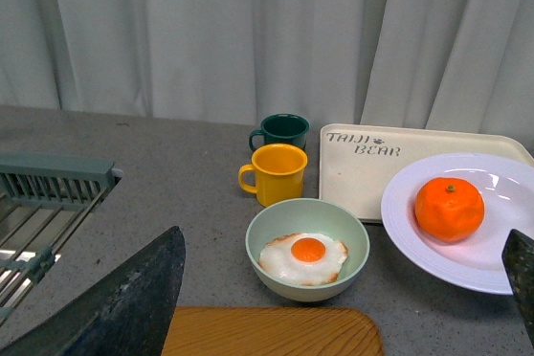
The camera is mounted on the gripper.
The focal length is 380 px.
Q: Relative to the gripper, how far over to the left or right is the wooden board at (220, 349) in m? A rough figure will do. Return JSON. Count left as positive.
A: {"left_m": 0.09}
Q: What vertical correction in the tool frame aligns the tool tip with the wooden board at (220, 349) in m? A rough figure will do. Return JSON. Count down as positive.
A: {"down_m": 0.25}
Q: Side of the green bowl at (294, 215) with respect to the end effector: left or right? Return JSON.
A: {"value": "left"}
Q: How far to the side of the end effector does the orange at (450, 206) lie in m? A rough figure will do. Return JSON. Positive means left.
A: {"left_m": -0.15}
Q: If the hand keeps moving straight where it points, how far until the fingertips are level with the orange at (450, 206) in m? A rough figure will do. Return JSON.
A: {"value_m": 0.27}
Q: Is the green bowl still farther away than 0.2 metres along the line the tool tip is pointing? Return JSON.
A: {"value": true}
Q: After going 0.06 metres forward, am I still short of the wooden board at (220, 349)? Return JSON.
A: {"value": true}
